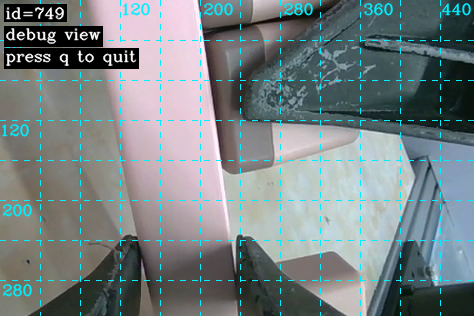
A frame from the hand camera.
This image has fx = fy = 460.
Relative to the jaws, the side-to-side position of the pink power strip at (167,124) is 0.6 centimeters left.
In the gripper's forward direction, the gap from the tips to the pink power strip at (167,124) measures 1.0 centimeters.
